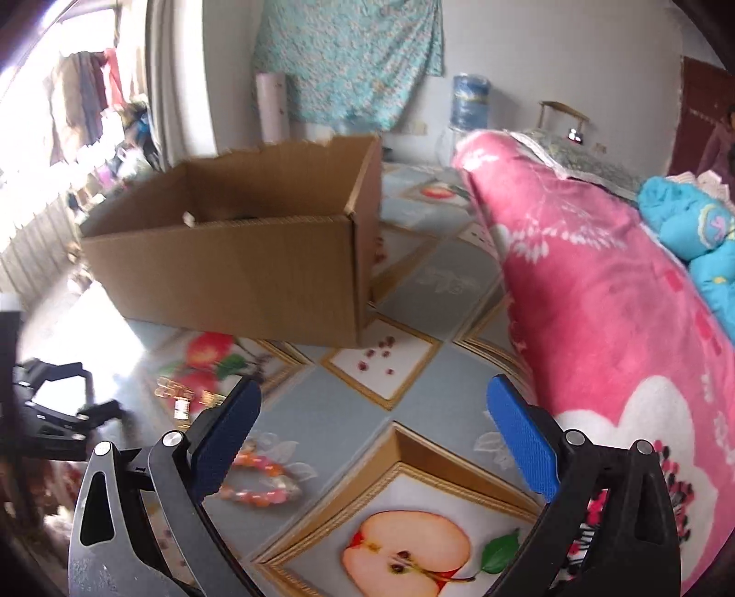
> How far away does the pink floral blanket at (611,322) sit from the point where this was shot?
approx. 17.8 centimetres
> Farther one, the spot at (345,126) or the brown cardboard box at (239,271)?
the spot at (345,126)
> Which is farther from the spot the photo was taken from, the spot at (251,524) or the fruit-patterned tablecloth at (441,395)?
the fruit-patterned tablecloth at (441,395)
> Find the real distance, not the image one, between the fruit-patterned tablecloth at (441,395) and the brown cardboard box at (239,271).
approx. 14.4 centimetres
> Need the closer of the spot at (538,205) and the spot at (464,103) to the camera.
the spot at (538,205)
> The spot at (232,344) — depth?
approx. 20.1 centimetres
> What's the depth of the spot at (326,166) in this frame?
approx. 29.5 centimetres
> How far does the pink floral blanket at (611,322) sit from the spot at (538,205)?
approx. 21.9 centimetres
